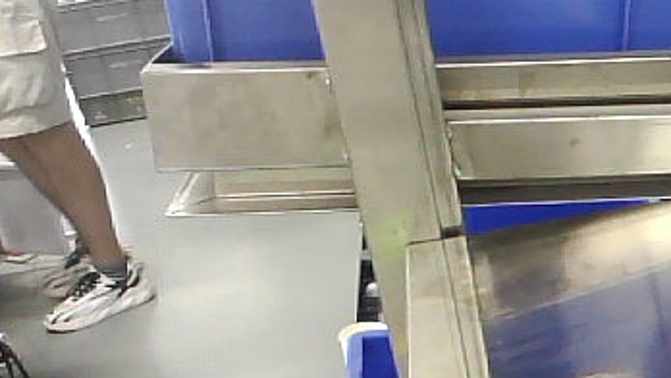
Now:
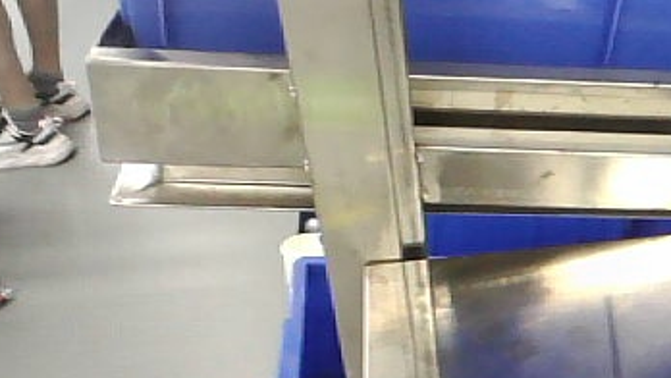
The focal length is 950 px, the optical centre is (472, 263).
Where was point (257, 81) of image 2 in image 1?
[296, 81]
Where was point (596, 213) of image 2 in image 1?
[626, 188]
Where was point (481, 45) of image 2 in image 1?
[504, 47]
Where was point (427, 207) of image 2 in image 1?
[462, 190]
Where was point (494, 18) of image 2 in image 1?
[514, 20]
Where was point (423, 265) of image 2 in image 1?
[461, 239]
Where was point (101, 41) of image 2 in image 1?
[156, 64]
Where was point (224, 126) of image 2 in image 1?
[269, 129]
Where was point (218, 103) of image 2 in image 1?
[263, 107]
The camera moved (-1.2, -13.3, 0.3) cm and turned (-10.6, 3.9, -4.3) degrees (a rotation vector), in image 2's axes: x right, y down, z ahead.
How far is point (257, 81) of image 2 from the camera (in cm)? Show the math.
Same point in image 1: (296, 81)
Lens distortion: small
With the camera's turn undone = (296, 81) rotated by (10.6, -3.9, 4.3) degrees = (238, -131)
Shift in y = -131 − 81 = -212 px
Pixels from centre = -131 − 263 = -394 px
Depth = (focal length × move down − pixels from centre × move ahead) ÷ shift = (950 × (-13.3) − (-394) × 0.3) ÷ (-212) = (-12635 − (-118.2)) ÷ (-212) = -12516.8 ÷ (-212) = 59.0 cm
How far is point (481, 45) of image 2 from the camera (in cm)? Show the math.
Same point in image 1: (504, 47)
Lens distortion: small
With the camera's turn undone = (504, 47) rotated by (10.6, -3.9, 4.3) degrees = (463, -147)
Shift in y = -147 − 45 = -192 px
Pixels from centre = -147 − 263 = -410 px
Depth = (focal length × move down − pixels from centre × move ahead) ÷ shift = (950 × (-13.3) − (-410) × 0.3) ÷ (-192) = (-12635 − (-123)) ÷ (-192) = -12512 ÷ (-192) = 65.2 cm
